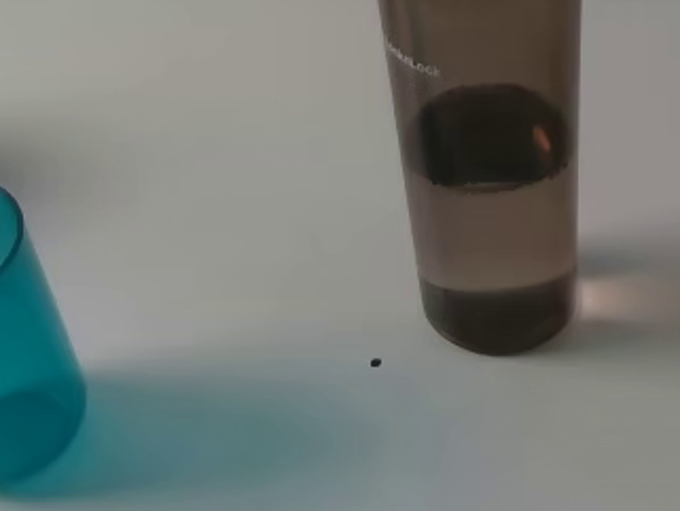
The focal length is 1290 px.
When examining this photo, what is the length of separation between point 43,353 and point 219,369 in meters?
0.065

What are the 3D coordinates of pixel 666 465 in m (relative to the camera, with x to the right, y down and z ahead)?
(0.099, 0.064, 0.383)

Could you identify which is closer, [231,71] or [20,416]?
[20,416]

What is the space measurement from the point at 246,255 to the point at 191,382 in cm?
6.2

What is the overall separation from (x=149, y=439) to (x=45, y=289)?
0.060 meters

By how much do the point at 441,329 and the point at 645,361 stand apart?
6.8cm

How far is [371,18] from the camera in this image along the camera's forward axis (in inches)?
22.75

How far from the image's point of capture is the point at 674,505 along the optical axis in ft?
1.220

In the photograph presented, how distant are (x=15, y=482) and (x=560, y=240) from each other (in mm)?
184

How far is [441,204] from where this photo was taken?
1.265ft

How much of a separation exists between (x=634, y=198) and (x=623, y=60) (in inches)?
3.42

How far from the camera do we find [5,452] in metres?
0.396

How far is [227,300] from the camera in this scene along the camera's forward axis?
458mm

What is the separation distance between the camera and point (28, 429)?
396 millimetres

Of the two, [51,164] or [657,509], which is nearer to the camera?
[657,509]

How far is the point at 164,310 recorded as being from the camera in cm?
45.8

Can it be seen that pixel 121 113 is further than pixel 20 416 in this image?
Yes

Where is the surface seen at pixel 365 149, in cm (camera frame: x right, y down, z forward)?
(1.0, -4.2, 51.2)

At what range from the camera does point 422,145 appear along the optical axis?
37.3 cm

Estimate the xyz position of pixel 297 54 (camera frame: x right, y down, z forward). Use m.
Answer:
(-0.018, -0.086, 0.565)

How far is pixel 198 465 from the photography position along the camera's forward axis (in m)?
0.405
